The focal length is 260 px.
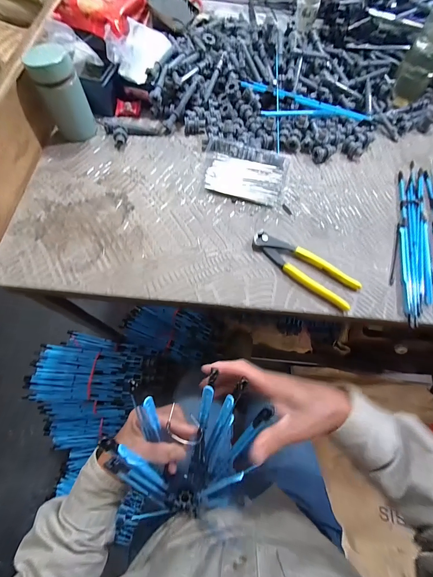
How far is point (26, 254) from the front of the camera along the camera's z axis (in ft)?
1.228

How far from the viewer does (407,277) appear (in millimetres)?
385

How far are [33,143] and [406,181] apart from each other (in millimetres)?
638

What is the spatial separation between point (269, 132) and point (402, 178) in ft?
0.816

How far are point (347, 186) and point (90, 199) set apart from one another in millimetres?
435

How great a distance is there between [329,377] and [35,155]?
1.012m

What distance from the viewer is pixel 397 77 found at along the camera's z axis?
0.506 meters

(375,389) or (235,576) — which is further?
(375,389)

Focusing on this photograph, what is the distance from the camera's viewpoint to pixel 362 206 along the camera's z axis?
44.2 centimetres

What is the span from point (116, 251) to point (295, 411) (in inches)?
12.46

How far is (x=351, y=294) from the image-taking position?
0.378 metres

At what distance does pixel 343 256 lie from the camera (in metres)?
0.402

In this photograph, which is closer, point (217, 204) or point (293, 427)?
point (293, 427)

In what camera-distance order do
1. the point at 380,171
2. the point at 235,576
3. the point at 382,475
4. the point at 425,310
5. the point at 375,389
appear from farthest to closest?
the point at 375,389 > the point at 380,171 > the point at 425,310 > the point at 382,475 > the point at 235,576

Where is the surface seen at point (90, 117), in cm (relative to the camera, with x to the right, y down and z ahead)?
(-22.3, -30.2, 45.8)

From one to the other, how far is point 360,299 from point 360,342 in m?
0.645

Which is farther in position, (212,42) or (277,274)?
(212,42)

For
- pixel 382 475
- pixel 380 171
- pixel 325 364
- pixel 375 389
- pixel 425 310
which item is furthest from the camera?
pixel 325 364

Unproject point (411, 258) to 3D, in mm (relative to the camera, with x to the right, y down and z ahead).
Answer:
(298, -46, 398)

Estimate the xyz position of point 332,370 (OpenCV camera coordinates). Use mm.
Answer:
(406, 288, 913)

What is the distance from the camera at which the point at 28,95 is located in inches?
15.68

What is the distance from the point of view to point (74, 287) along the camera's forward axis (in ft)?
1.193

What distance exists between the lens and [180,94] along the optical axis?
474 mm
